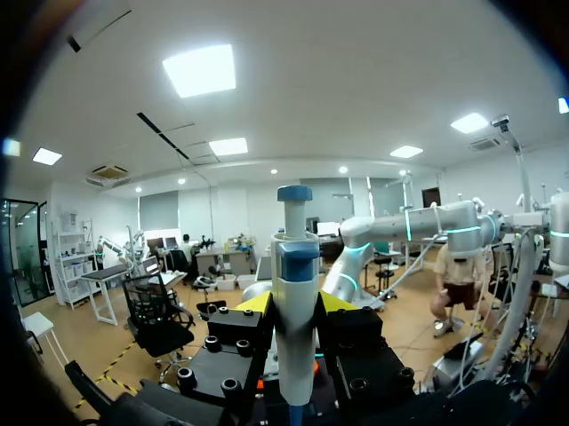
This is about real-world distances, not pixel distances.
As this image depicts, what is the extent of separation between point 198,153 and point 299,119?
186.9cm

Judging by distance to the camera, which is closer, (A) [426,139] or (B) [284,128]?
(B) [284,128]

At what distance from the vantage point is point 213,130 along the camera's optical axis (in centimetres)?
228.2

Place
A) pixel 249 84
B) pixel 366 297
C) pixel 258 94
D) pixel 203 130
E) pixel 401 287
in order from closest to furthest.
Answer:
pixel 249 84, pixel 258 94, pixel 203 130, pixel 366 297, pixel 401 287

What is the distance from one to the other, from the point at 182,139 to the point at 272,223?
3423 mm

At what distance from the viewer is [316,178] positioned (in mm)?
5710

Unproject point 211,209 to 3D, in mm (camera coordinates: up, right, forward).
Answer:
(370, -2282, 4892)

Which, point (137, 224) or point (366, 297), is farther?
point (137, 224)

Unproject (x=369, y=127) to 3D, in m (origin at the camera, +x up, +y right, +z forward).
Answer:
(1.526, 1.217, 2.581)

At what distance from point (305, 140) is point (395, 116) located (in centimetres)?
159.9

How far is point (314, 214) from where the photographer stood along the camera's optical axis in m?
5.660

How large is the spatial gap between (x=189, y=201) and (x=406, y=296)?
5545mm

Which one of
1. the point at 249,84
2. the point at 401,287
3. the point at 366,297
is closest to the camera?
the point at 249,84

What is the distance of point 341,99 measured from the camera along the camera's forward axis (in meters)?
1.850

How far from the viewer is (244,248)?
3.930m

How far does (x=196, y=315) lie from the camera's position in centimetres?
232.9

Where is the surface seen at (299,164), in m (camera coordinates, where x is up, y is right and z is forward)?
(1.303, 0.129, 4.126)

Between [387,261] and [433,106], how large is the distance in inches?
97.00

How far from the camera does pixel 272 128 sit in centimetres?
251.4

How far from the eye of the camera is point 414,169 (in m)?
4.676

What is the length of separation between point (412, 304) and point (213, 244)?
454.5 centimetres

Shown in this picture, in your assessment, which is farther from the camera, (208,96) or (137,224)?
(137,224)

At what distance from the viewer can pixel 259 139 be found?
2868 mm
